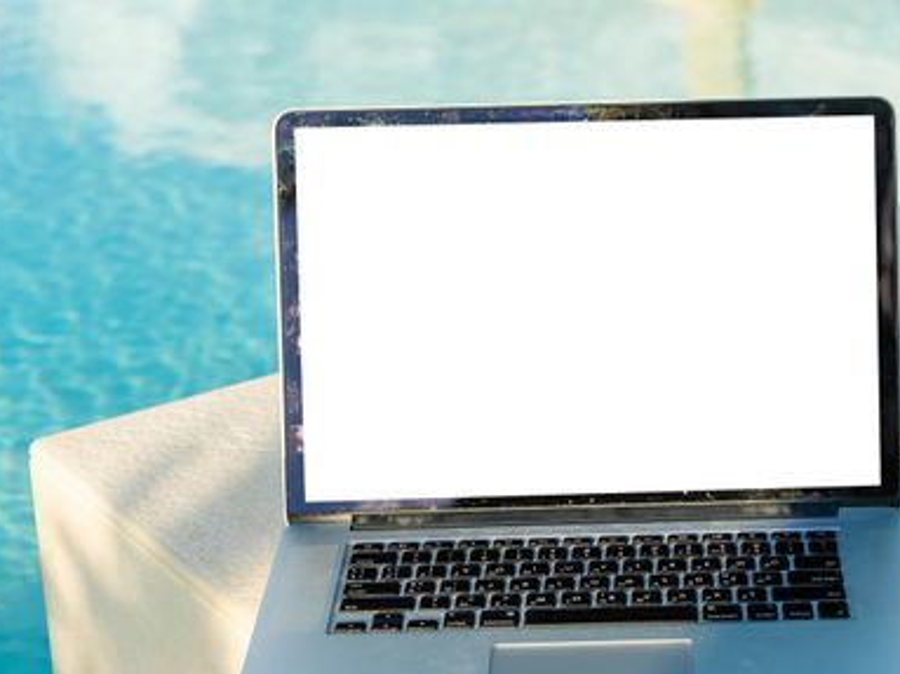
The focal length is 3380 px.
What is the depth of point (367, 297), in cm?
192.2
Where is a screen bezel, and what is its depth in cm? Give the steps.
Location: (581, 116)
Edges: (280, 304), (896, 304)
Size in the image = 896 - 280 = 616 px
Physical size ≈ 34.8 cm
Depth = focal length * physical size / size in the image = 3380 * 34.8 / 616 = 190.9 cm
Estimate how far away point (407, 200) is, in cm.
192.4
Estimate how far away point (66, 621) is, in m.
2.190
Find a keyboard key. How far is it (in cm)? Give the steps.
Location: (612, 616)
Edges: (525, 616), (696, 614)
Size in the image = sqrt((696 - 525)^2 + (616 - 614)^2) = 171 px
Physical size ≈ 9.3 cm
Depth = focal length * physical size / size in the image = 3380 * 9.3 / 171 = 183.8 cm
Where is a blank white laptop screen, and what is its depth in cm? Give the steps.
Location: (586, 308)
Edges: (304, 313), (877, 299)
Size in the image = sqrt((877 - 304)^2 + (313 - 299)^2) = 573 px
Physical size ≈ 32.6 cm
Depth = focal length * physical size / size in the image = 3380 * 32.6 / 573 = 192.3 cm
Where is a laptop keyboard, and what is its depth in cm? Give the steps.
Location: (590, 581)
Edges: (341, 590), (840, 571)
Size in the image = sqrt((840 - 341)^2 + (590 - 571)^2) = 499 px
Physical size ≈ 27.3 cm
Depth = focal length * physical size / size in the image = 3380 * 27.3 / 499 = 184.9 cm
